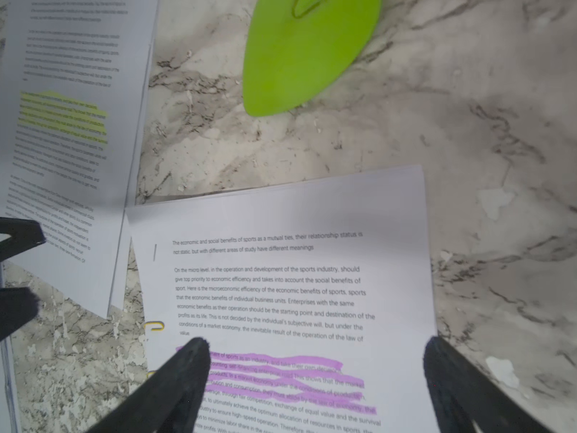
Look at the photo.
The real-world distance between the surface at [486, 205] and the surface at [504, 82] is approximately 2.2 inches.
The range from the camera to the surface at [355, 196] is 5.4 inches.
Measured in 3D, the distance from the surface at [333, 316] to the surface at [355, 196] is 2.7 inches.
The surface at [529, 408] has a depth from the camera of 4.1 inches.
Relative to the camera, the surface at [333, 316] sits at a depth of 5.6 inches.
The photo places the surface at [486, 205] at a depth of 4.4 inches.
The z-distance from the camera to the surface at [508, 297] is 4.2 inches.
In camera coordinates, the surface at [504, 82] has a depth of 4.2 inches.
